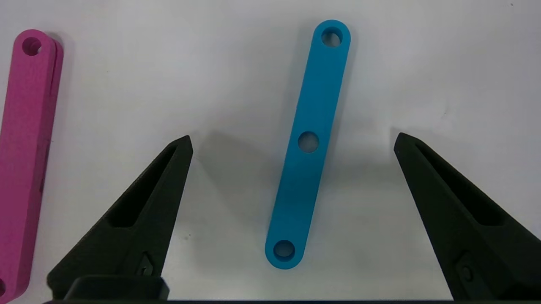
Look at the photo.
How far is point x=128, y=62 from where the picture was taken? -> 13.6 cm
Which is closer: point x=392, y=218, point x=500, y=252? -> Point x=500, y=252
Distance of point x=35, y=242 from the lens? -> 13.2 cm
